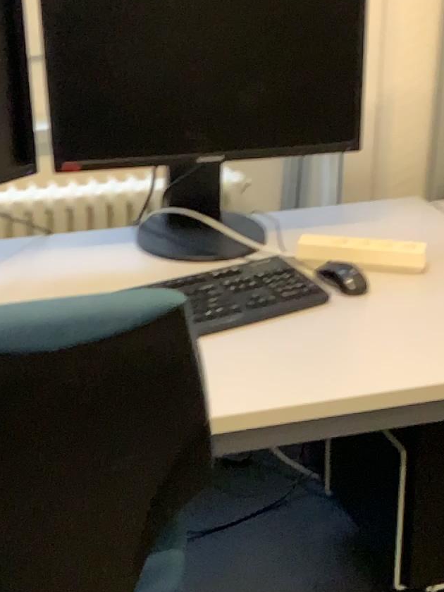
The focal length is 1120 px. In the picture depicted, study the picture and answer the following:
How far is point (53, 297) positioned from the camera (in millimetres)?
1295

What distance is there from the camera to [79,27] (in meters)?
1.88

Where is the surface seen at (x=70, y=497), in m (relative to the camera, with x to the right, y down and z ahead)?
(-0.18, 0.24, 1.30)

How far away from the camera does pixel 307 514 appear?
2.57 metres

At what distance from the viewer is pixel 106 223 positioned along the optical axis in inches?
93.2

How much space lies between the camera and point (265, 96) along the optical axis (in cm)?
201

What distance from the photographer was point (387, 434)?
1.97 m

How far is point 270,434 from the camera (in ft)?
4.96

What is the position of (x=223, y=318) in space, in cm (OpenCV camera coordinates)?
(0, 4, 177)

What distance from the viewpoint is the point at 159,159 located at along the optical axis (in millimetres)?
1997

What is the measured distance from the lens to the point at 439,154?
7.83 ft
